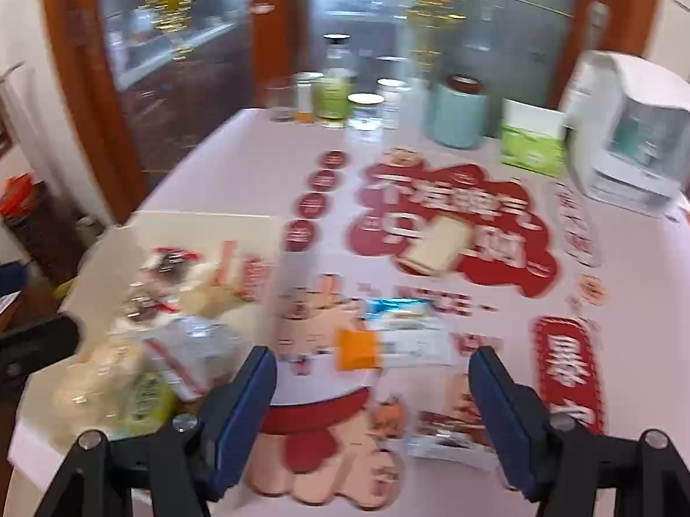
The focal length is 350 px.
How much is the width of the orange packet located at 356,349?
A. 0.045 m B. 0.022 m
A
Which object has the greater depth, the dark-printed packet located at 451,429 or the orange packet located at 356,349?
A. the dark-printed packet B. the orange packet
B
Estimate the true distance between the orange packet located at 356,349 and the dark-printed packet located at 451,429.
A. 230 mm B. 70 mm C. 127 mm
C
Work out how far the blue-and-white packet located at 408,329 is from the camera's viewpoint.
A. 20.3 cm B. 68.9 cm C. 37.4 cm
C
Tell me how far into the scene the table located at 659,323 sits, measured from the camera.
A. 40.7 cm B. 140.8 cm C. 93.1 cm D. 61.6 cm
A
